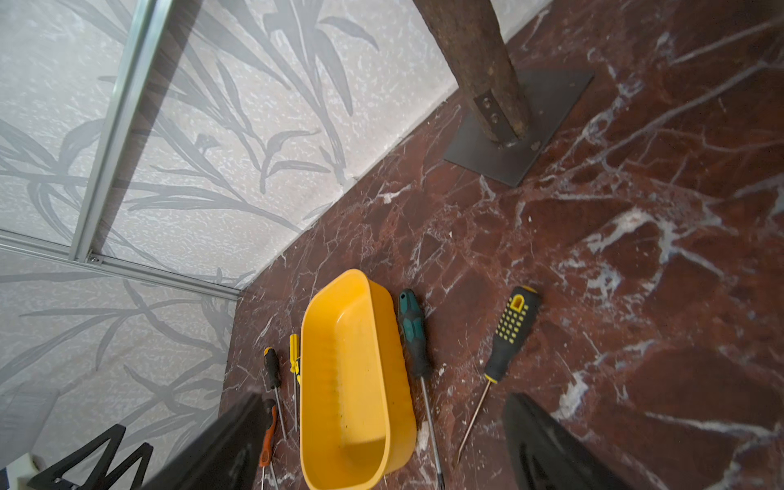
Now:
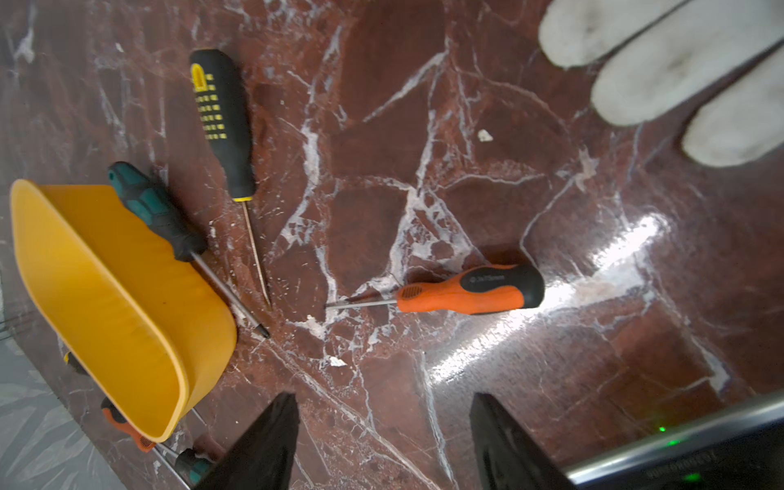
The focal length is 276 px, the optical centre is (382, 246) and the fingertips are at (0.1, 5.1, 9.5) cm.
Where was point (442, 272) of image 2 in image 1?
out of view
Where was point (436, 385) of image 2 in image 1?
out of view
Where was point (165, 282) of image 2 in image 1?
[397, 385]
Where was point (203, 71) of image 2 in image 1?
[523, 301]
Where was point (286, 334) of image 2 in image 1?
out of view
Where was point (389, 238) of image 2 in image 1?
out of view
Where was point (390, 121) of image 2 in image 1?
[678, 436]
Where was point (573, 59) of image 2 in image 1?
out of view
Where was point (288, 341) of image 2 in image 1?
out of view
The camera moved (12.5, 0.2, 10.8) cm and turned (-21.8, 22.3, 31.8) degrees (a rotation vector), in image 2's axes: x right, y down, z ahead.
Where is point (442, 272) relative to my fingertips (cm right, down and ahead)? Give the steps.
In image 1: out of view, so can't triangulate
Depth ≈ 18.1 cm
Right of the camera = (x − centre x) × depth / focal length = (442 − 382) × 18.1 / 276 = 3.9 cm
Down from the camera = (y − centre y) × depth / focal length = (272 − 246) × 18.1 / 276 = 1.7 cm
From the fingertips = (right, down, depth) − fingertips = (3.9, 1.7, 18.1) − (0.1, 5.1, 9.5) = (3.8, -3.4, 8.6) cm
Is that point where the fingertips would close? no
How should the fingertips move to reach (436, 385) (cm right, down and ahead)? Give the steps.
In image 1: out of view, so can't triangulate
Depth ≈ 20.6 cm
Right of the camera ≈ 4.0 cm
Down from the camera ≈ 9.7 cm
From the fingertips = (right, down, depth) − fingertips = (4.0, 9.7, 20.6) − (0.1, 5.1, 9.5) = (3.9, 4.6, 11.1) cm
Is that point where the fingertips would close? no
